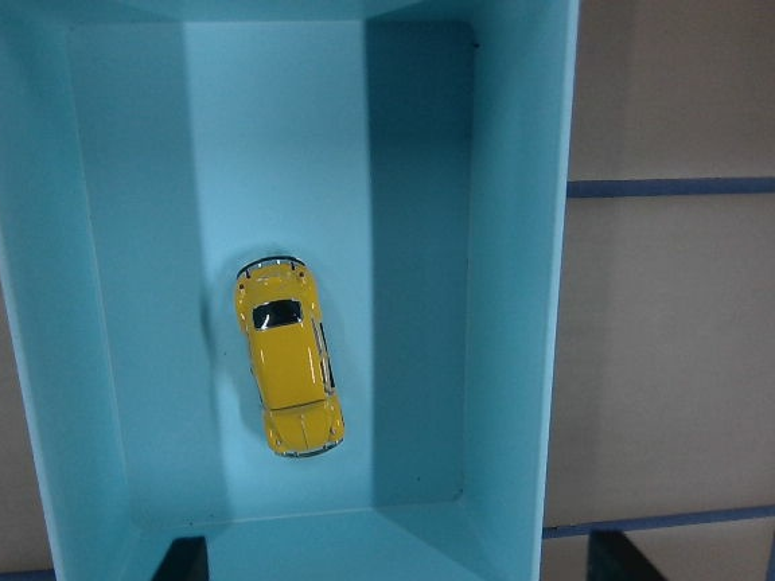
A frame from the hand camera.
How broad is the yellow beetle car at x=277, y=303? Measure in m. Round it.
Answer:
around 0.04 metres
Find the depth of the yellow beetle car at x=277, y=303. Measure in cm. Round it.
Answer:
around 34 centimetres
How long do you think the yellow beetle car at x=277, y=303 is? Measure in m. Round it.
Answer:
around 0.12 metres
